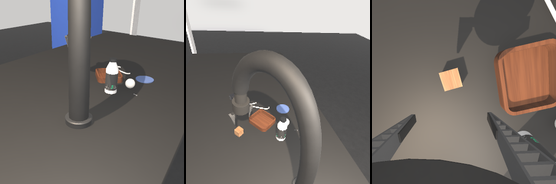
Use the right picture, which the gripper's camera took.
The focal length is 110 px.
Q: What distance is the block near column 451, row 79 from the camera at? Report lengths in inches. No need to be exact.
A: 7 inches.
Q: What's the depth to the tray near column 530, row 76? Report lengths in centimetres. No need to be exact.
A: 23 centimetres.
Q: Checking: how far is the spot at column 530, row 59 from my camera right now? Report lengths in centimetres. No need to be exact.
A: 22 centimetres.
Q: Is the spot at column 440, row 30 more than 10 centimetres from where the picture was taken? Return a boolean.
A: True
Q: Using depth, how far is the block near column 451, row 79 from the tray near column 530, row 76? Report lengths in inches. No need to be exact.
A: 7 inches.
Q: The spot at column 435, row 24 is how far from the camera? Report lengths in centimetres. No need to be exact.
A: 20 centimetres.
